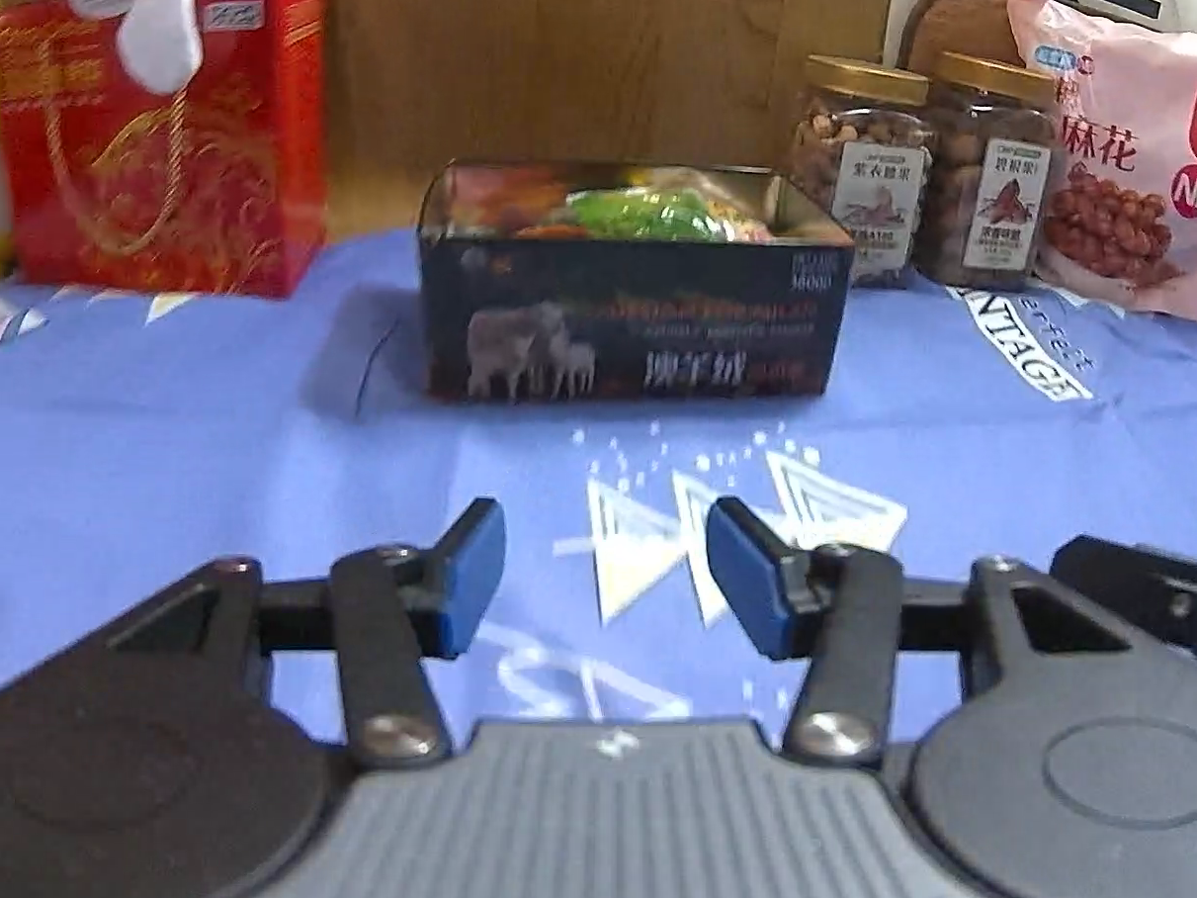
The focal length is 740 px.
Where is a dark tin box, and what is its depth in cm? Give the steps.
Location: (556, 317)
Edge pixels: (421, 281), (847, 285)
Apparent size = sqrt((847 - 421)^2 + (285 - 281)^2) = 426 px
Physical size: about 19.9 cm
Distance from the camera = focal length * physical size / apparent size = 740 * 19.9 / 426 = 34.6 cm
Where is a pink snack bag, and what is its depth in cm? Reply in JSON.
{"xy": [1150, 112], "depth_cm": 43.4}
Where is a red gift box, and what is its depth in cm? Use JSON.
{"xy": [200, 188], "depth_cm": 38.0}
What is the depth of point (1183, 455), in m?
0.33
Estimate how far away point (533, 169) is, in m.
0.42
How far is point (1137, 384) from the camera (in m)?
0.39
